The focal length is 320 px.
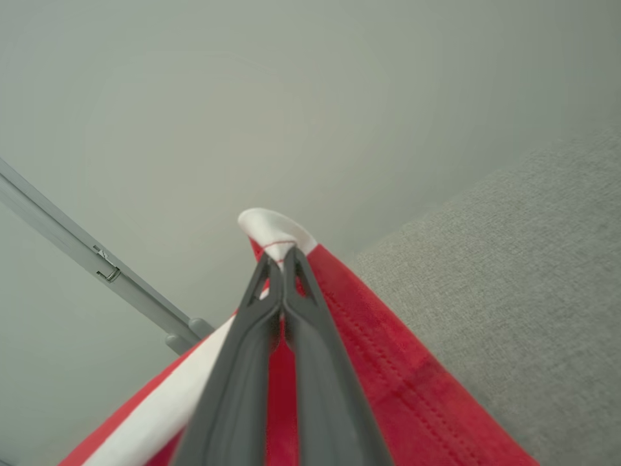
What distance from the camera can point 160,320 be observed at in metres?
0.633

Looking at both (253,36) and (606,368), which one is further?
(253,36)

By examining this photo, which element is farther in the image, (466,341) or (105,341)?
(105,341)

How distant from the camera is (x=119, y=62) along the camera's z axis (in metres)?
0.415

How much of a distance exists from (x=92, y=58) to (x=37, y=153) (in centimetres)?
18.2

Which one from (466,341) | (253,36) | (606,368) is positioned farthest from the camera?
(253,36)

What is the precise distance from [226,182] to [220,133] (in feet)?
0.260

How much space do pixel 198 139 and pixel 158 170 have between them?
0.286 feet

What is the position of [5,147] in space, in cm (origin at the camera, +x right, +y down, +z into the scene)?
(-48.6, -13.7, 44.5)

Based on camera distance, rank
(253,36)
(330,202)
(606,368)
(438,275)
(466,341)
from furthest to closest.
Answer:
(330,202)
(253,36)
(438,275)
(466,341)
(606,368)

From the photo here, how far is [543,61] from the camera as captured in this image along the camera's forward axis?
0.480 m

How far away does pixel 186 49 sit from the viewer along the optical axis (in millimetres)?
419

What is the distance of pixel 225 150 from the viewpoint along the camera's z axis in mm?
489

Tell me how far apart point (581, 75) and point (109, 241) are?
798 mm

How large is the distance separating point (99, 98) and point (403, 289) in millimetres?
487

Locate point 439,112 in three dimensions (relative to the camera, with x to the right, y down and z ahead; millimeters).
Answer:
(191, -180, 498)

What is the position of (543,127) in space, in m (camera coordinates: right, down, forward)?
(0.358, -0.162, 0.526)

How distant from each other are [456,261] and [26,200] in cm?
64.8

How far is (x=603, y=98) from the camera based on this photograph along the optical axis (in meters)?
0.513

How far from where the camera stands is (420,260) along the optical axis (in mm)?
256

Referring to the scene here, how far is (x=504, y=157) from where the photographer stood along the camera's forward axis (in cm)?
54.1

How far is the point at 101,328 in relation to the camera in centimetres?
63.0

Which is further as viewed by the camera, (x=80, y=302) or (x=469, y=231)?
(x=80, y=302)
